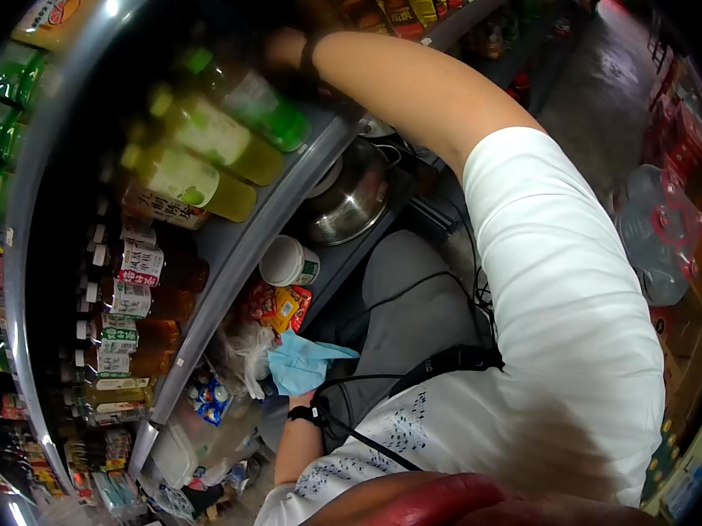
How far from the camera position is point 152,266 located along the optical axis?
312mm

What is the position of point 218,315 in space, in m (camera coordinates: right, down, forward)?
(-0.233, 0.089, 0.427)

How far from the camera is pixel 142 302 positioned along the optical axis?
319mm

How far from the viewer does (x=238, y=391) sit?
0.672 metres

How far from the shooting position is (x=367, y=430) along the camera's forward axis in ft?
1.024

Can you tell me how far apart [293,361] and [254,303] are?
23.3cm

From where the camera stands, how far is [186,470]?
492 millimetres

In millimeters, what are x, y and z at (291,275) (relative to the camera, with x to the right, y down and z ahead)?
(-142, 29, 631)

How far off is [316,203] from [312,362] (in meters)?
0.410

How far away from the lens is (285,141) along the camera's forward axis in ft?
1.153

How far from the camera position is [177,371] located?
1.426 feet

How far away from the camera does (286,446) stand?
50.5cm

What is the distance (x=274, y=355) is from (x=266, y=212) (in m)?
0.373

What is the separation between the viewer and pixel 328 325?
3.366 feet

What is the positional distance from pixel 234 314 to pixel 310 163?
21.13 inches

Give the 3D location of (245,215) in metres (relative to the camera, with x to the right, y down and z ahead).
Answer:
(-0.162, -0.075, 0.390)

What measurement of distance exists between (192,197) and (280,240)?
34.3 cm
